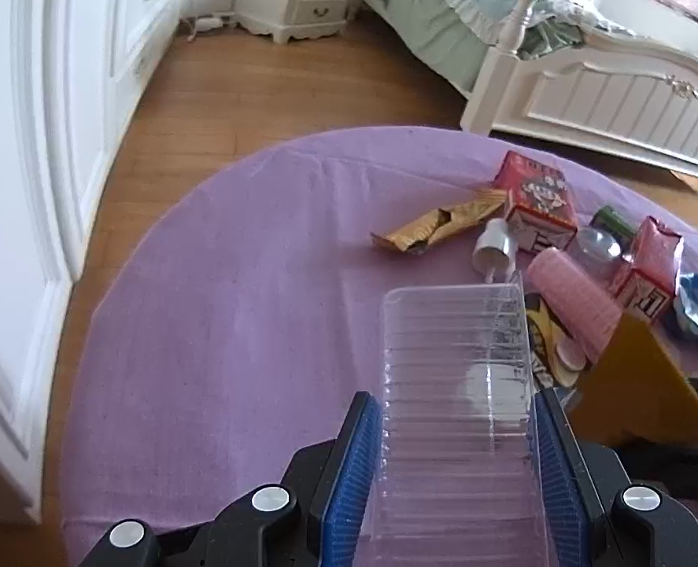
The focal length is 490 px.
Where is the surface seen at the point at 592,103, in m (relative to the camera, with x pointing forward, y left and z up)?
(1.600, -0.904, 0.705)

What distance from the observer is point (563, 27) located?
53.95 inches

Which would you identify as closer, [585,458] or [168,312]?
[585,458]

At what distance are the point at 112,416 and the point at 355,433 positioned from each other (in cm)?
11.4

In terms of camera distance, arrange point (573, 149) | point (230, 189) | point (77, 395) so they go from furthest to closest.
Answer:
point (573, 149), point (230, 189), point (77, 395)

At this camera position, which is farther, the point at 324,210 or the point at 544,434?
the point at 324,210

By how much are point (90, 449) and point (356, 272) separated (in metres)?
0.158

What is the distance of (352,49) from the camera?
96.58 inches

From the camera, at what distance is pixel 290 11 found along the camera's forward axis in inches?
88.78

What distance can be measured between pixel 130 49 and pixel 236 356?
128.2 cm

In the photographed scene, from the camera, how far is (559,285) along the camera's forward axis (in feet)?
0.854

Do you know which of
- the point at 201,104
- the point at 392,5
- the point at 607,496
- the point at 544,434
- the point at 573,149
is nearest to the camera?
the point at 607,496

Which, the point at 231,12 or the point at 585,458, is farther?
the point at 231,12

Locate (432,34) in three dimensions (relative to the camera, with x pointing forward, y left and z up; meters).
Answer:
(1.877, -0.316, 1.075)

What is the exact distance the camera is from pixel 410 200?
0.319 metres

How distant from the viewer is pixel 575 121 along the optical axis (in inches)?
65.00

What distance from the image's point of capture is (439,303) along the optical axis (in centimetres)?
13.1

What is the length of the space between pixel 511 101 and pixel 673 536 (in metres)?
1.705

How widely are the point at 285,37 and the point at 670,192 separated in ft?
7.086

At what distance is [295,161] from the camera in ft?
1.043

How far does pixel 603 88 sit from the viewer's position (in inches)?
61.37

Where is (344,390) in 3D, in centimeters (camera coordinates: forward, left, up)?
(20.1, 0.3, -4.4)

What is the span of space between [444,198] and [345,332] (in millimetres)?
152
